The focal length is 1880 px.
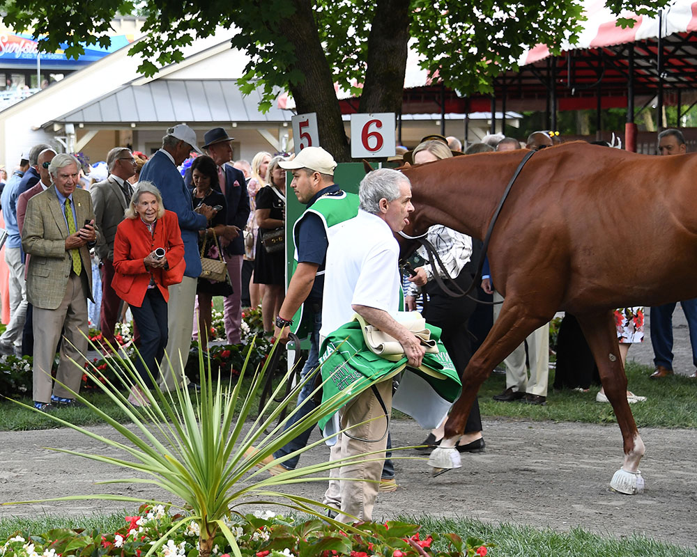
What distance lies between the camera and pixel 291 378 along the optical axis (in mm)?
14414

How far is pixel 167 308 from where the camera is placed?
16.9 m

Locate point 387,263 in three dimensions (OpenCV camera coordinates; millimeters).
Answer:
(187, -71, 8959)

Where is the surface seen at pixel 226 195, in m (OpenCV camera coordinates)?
(-1.34, -0.91, 20.82)

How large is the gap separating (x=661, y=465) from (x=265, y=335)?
9.71 meters

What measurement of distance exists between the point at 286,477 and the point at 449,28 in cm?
1645

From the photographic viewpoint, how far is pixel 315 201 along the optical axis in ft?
37.7

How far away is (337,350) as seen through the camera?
29.3 ft

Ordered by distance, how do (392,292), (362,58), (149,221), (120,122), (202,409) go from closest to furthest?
(202,409) → (392,292) → (149,221) → (362,58) → (120,122)

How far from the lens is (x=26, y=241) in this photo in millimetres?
15734

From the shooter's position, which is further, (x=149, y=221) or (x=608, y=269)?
(x=149, y=221)

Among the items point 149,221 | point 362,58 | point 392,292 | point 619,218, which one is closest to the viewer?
point 392,292

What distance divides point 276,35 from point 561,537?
7627 mm

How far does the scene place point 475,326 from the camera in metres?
18.0

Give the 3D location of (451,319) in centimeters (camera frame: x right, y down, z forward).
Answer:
(73, 30, 1343)

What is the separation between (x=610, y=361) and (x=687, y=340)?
12127mm

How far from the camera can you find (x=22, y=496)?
1125 cm

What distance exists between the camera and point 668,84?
3948 centimetres

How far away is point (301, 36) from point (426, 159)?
3.09 metres

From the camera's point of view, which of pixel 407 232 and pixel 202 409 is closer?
pixel 202 409

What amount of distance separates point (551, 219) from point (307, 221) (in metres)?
1.71

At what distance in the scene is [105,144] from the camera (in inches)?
2705

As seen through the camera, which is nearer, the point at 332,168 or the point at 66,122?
the point at 332,168
